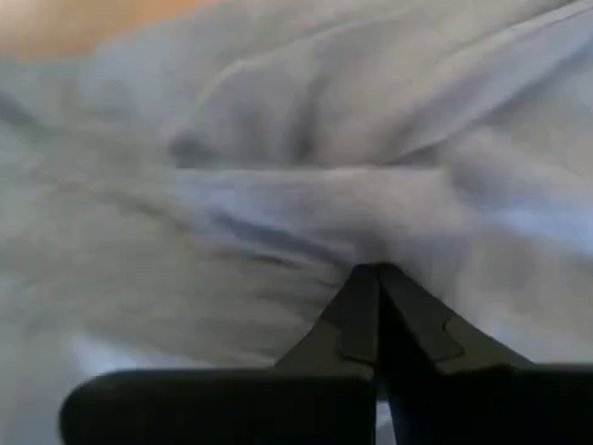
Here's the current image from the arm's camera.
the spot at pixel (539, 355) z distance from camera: 10 centimetres.
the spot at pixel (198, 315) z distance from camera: 12 centimetres.
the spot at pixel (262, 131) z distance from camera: 13 centimetres.
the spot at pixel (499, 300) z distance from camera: 11 centimetres.
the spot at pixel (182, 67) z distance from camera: 14 centimetres.
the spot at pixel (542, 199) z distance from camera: 11 centimetres.
